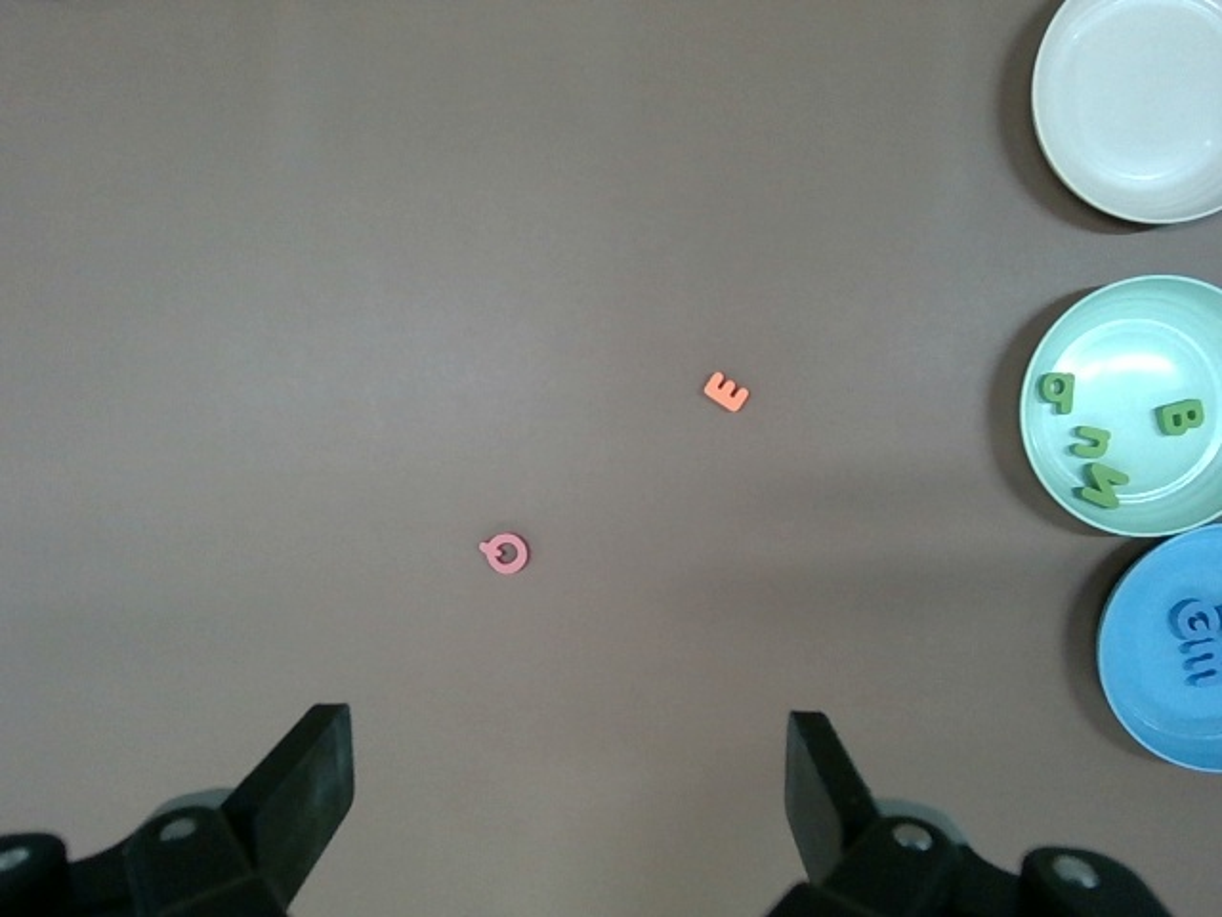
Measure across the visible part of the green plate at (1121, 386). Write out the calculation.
Physical size ≈ 19.0 cm
Opposite edges: (1120, 283), (1120, 533)
Size in the image = 533 - 283 = 250 px
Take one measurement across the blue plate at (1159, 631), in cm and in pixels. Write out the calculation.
Physical size ≈ 16.8 cm
Opposite edges: (1159, 545), (1159, 755)
Size in the image = 755 - 545 = 210 px
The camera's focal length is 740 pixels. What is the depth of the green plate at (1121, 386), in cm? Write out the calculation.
Distance = focal length * physical size / size in the image = 740 * 19.0 / 250 = 56.2 cm
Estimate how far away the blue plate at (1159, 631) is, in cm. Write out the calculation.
Distance = focal length * physical size / size in the image = 740 * 16.8 / 210 = 59.2 cm
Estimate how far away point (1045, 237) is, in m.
0.57
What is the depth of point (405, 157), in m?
0.58
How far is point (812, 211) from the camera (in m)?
0.58
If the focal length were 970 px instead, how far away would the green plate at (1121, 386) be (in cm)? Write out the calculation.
Distance = focal length * physical size / size in the image = 970 * 19.0 / 250 = 73.7 cm
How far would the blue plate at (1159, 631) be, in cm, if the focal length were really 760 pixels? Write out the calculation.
Distance = focal length * physical size / size in the image = 760 * 16.8 / 210 = 60.8 cm
